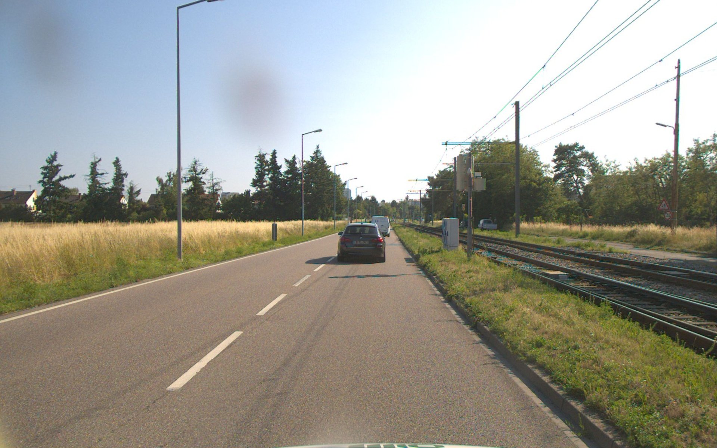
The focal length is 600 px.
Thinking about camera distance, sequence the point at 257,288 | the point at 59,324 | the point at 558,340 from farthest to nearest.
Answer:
the point at 257,288
the point at 59,324
the point at 558,340

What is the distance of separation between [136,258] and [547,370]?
16.1 meters

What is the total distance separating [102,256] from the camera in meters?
16.8

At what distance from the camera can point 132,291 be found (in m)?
13.2

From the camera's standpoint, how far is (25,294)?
11164 millimetres

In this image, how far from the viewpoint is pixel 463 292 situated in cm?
1188

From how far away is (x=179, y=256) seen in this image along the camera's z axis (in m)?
20.3

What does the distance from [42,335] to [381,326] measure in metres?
4.65

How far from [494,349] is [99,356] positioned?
185 inches

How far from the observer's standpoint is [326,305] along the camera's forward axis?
1146 cm

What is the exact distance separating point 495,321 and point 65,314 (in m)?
6.88

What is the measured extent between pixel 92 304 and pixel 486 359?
7.69 metres

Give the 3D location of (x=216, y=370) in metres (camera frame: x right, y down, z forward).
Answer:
(-1.56, 1.50, 6.34)

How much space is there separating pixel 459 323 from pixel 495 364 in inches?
110

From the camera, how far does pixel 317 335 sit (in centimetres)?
832

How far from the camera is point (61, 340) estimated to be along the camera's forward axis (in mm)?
7800

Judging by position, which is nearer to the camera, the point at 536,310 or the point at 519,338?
the point at 519,338

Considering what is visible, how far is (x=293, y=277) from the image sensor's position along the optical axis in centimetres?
1701

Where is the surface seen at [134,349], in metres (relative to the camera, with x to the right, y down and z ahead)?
(-2.77, 1.48, 7.26)

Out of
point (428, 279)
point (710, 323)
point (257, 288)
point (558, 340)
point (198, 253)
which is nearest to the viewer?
point (558, 340)

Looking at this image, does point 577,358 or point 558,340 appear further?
point 558,340

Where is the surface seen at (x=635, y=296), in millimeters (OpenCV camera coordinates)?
(6041, 1617, 13424)

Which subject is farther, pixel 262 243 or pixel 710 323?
pixel 262 243
